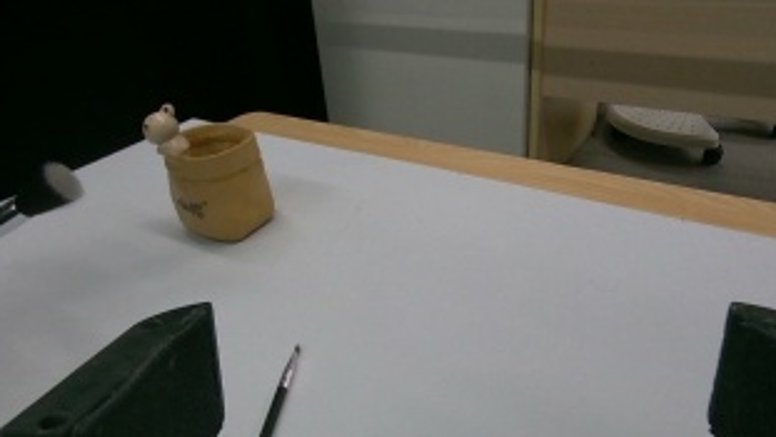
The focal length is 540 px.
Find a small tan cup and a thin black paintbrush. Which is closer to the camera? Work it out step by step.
Small tan cup: pixel (220, 186), depth ≈ 42.1 cm
Thin black paintbrush: pixel (293, 360), depth ≈ 32.7 cm
Depths: 32.7 < 42.1
Closer to the camera: thin black paintbrush
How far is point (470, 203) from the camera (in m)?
0.47
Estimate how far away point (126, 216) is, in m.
0.51
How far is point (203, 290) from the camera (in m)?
0.40
